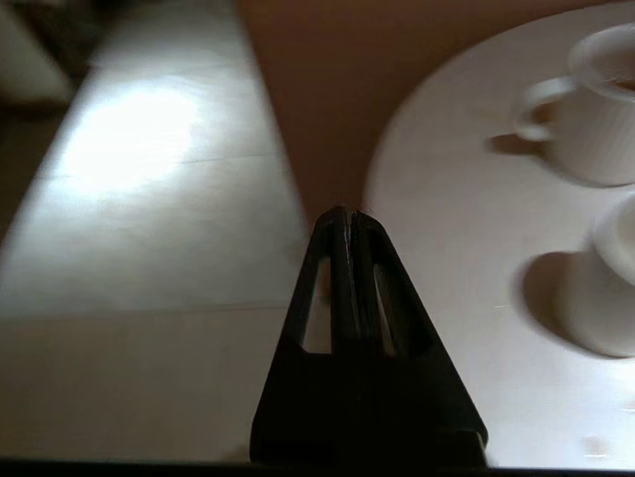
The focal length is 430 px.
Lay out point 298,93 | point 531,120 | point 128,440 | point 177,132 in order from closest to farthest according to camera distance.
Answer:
1. point 531,120
2. point 298,93
3. point 128,440
4. point 177,132

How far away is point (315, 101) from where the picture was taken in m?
0.699

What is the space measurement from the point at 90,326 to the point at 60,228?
1.497ft

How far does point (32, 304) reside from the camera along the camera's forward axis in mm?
1383

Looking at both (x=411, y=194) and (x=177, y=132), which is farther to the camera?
(x=177, y=132)

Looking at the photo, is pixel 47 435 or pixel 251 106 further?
pixel 251 106

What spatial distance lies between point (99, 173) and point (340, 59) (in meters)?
1.347

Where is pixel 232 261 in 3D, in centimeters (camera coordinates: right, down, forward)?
(-26.6, 7.1, 133.3)

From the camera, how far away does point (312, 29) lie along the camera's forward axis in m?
0.598

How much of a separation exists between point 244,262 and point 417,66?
33.32 inches

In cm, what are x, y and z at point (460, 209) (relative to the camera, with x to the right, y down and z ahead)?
(13.5, -2.7, 41.0)

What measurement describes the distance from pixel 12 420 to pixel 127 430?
1.224 feet

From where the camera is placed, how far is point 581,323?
0.318 meters

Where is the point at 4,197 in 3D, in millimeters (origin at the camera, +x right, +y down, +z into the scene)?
(-1260, -167, 1689)

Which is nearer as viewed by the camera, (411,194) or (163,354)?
(411,194)

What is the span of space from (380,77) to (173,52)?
5.617ft

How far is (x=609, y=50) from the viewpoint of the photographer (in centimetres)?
37.9

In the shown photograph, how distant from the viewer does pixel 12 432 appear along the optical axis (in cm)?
116.6

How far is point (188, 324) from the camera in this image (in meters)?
1.239

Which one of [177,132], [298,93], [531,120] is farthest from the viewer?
[177,132]

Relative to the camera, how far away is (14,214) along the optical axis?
162.2cm

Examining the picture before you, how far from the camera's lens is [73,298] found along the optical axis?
4.472ft

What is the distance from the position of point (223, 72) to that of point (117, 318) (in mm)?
1166
